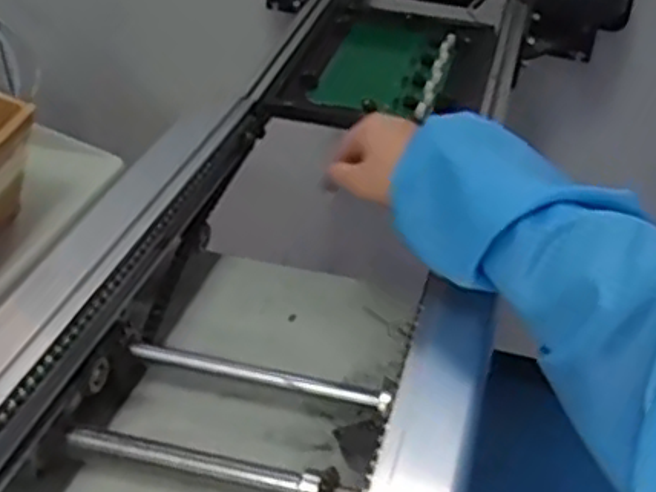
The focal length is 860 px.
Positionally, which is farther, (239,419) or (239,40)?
(239,40)

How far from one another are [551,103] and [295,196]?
0.458 meters

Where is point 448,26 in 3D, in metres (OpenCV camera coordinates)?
(0.134, -0.244, 0.951)

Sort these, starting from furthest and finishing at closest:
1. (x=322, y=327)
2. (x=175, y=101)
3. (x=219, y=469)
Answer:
1. (x=175, y=101)
2. (x=322, y=327)
3. (x=219, y=469)

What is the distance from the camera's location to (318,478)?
52.4 centimetres

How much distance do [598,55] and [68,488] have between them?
0.993 m

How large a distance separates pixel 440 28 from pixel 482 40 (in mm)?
52

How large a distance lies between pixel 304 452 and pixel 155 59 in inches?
38.79

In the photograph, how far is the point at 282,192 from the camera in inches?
53.02

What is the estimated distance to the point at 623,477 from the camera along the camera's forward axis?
0.466 meters

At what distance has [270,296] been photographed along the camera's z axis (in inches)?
29.06

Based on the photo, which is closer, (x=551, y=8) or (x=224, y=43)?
(x=551, y=8)

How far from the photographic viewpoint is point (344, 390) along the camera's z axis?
0.601 metres

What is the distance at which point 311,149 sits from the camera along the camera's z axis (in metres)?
1.255

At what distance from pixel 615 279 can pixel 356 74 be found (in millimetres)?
484

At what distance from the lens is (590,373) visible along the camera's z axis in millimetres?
459

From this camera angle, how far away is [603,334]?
440mm

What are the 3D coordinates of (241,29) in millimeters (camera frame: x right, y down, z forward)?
(-128, -321, 1295)

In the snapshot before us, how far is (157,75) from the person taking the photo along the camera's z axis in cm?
144.9

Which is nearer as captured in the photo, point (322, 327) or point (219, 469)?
point (219, 469)

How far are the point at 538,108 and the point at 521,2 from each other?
0.385 m

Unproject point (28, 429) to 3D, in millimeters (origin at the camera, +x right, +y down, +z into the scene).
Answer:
(-167, 103, 497)

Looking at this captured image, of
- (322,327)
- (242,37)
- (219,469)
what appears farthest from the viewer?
(242,37)
